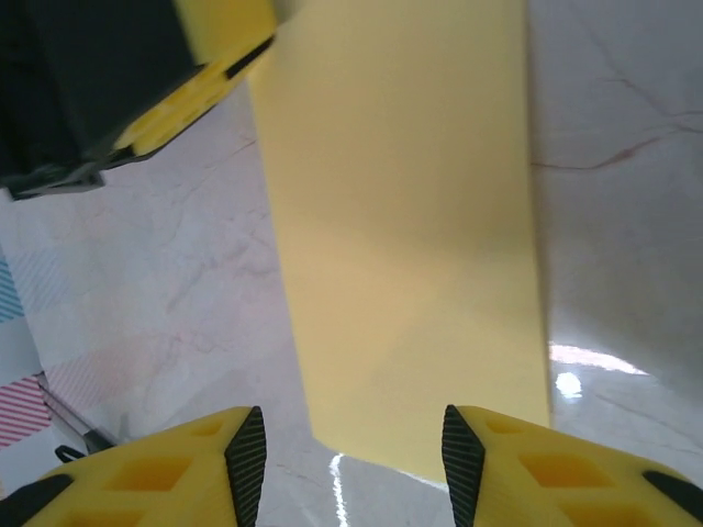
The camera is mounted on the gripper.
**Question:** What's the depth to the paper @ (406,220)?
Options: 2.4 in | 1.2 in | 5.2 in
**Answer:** 5.2 in

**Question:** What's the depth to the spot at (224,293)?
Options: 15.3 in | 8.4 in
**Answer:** 8.4 in

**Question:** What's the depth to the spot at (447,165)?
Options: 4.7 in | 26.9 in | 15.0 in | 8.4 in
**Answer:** 4.7 in

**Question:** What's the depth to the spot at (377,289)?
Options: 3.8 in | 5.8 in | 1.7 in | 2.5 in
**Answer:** 5.8 in

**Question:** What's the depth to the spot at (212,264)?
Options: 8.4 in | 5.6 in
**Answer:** 8.4 in

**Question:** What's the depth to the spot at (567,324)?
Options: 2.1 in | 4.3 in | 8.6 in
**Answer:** 4.3 in

